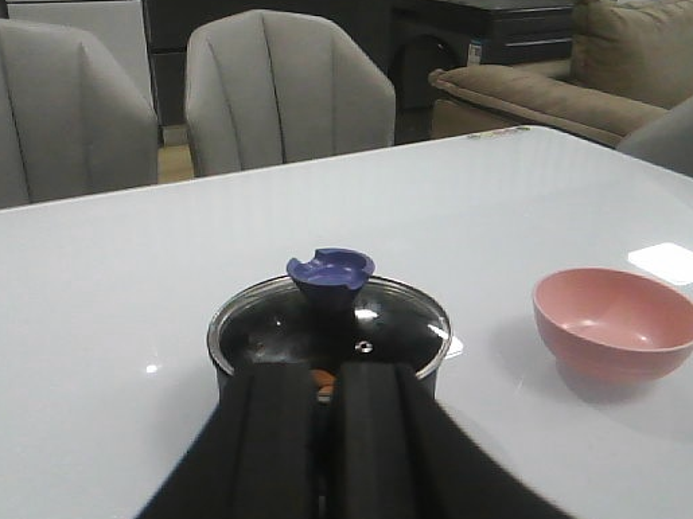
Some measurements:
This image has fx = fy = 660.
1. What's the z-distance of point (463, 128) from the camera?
192.2 centimeters
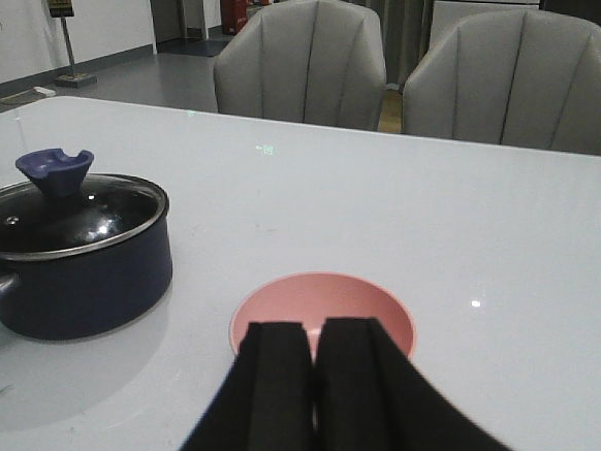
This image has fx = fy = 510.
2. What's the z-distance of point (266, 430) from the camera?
7.9 centimeters
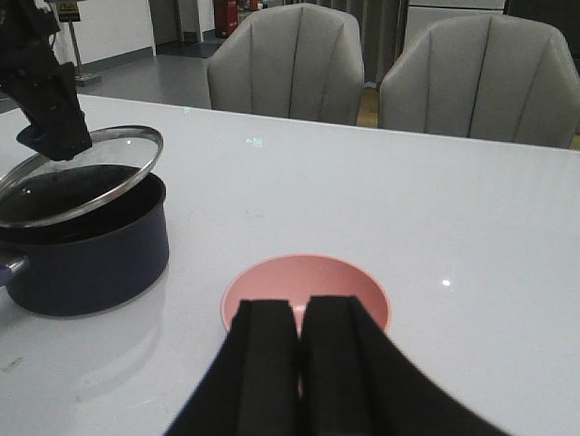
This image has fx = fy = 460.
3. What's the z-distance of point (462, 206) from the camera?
62.9 centimeters
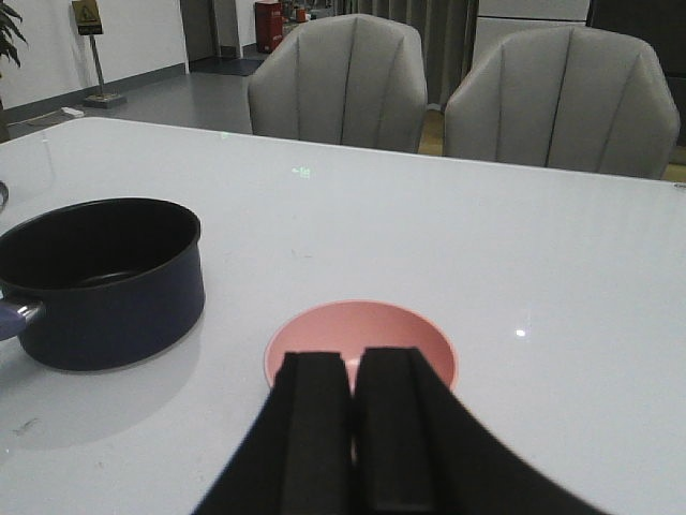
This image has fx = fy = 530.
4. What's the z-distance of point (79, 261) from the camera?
53.4 centimeters
